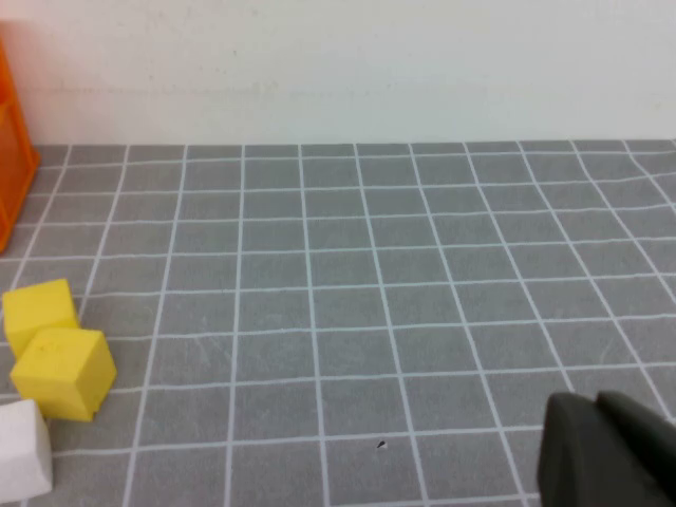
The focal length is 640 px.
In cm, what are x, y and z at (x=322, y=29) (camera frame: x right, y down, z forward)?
(-1.0, -18.8, 50.6)

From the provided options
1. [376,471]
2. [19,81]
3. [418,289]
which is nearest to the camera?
[376,471]

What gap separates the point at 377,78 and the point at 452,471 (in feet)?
1.09

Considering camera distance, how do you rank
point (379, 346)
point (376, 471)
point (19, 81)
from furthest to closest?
1. point (19, 81)
2. point (379, 346)
3. point (376, 471)

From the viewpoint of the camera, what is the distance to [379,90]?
545mm

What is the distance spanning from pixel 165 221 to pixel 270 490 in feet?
0.78

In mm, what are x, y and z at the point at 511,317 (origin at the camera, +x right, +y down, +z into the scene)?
(117, 33, 427)

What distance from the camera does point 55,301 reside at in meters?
0.37

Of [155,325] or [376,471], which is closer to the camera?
[376,471]

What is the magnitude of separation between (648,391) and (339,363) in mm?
185

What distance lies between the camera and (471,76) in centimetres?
54.3

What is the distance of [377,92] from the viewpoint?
0.55 metres

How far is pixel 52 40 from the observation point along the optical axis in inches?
19.55

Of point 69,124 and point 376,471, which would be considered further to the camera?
point 69,124

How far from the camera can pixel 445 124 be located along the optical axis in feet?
1.87

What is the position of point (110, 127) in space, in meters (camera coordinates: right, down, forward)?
(-0.191, -0.120, 0.547)

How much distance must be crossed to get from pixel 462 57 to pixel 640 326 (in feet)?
0.84

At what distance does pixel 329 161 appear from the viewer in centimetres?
55.3

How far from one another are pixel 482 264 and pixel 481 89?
0.17 m

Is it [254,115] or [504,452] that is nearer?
[504,452]

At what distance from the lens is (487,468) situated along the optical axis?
343mm

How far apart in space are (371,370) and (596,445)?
29.4cm

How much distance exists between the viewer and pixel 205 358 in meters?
0.39
